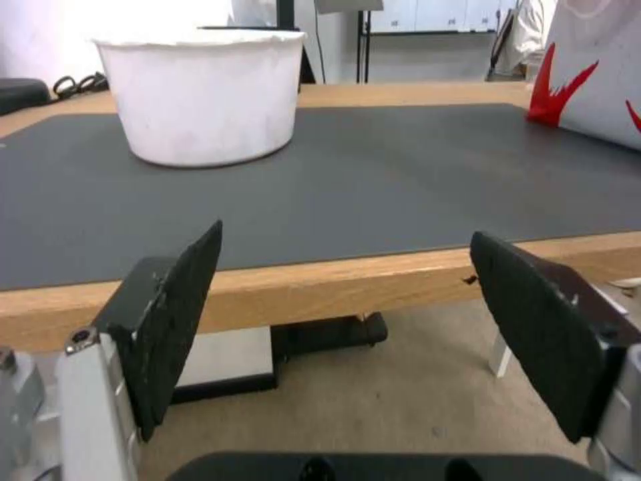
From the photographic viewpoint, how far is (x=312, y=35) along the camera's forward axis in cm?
265.4

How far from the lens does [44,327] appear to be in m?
0.193

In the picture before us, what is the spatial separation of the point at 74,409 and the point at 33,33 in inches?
35.23

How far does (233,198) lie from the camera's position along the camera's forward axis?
0.290m

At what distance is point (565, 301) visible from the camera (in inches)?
3.34

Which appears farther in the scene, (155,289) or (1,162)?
(1,162)

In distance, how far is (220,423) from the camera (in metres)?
1.036

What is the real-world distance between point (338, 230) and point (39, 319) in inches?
7.76

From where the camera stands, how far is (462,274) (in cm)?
23.5

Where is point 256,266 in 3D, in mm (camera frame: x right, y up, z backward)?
(-43, -13, -220)

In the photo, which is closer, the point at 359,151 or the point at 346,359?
the point at 359,151

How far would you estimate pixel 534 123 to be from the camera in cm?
50.5

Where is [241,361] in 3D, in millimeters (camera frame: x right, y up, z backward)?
(-265, -301, -1088)

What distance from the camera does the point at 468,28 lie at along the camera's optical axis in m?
2.719

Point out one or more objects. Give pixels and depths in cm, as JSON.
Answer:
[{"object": "white bowl", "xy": [200, 93], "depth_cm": 30.0}]

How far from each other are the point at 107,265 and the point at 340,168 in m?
0.223

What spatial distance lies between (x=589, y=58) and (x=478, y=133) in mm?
141

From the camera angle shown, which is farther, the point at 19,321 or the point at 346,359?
the point at 346,359
